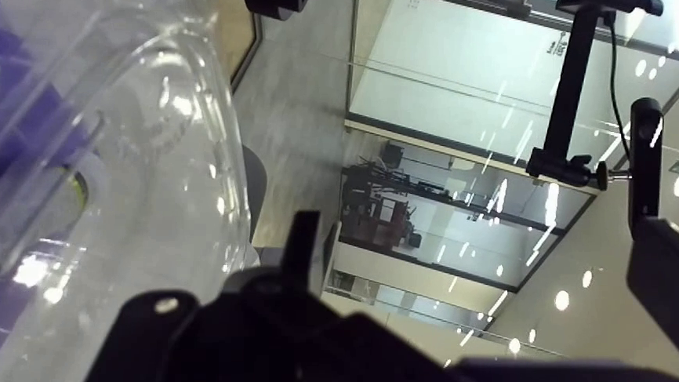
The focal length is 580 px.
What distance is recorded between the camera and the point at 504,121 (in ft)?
17.576

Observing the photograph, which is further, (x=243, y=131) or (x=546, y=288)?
(x=546, y=288)

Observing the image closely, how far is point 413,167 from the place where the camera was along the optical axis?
6166mm

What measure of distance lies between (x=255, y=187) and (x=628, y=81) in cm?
417.3

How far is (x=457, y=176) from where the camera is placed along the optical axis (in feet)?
19.904

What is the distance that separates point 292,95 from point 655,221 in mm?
3438

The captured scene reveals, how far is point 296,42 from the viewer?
128.12 inches

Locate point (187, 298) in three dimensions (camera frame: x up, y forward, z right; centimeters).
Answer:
(-2.1, 11.3, -2.9)

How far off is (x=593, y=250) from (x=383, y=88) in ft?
8.363

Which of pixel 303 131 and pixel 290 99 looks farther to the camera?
pixel 303 131

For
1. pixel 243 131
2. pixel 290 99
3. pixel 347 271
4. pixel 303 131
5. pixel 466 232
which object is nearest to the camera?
pixel 243 131

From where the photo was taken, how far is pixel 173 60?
0.967 feet

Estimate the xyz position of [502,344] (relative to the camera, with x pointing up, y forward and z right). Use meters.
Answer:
(-1.874, 6.990, 1.987)

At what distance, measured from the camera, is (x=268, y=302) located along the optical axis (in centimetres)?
11.2

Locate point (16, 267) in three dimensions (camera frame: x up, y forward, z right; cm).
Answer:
(-2.9, 22.9, -12.3)

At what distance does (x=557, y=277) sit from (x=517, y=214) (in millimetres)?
780

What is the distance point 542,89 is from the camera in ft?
16.201

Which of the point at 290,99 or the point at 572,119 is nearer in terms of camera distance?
the point at 572,119

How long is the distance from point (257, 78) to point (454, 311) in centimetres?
517.6

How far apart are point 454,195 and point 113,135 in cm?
610.7

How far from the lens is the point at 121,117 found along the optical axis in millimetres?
267

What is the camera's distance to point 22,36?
19.2 centimetres

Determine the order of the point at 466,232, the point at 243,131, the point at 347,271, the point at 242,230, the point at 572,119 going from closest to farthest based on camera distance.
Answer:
the point at 242,230 → the point at 572,119 → the point at 243,131 → the point at 466,232 → the point at 347,271
